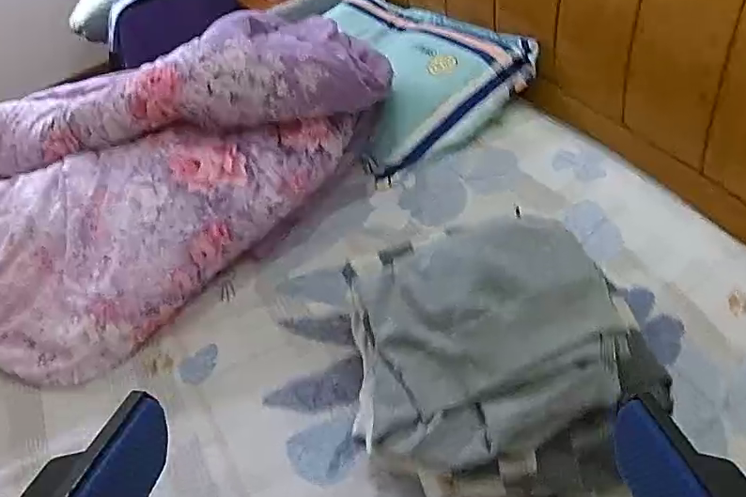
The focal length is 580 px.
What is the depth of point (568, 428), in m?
0.557
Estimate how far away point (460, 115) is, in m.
1.058
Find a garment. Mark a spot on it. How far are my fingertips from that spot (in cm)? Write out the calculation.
Where the fingertips would meet: pixel (389, 405), depth ~ 12.9 cm
Garment: pixel (499, 349), depth ~ 56.5 cm
Ahead = object depth - fingertip depth = 56.5 - 12.9 = 43.6 cm
Right of the fingertips ~ 11.3 cm
Down from the fingertips ~ 6.8 cm
Distance = sqrt(ahead**2 + right**2 + down**2) = sqrt(43.6**2 + 11.3**2 + 6.8**2) = 45.6 cm
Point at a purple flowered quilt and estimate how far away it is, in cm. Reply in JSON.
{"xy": [35, 235], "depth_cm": 83.9}
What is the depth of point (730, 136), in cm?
75.2
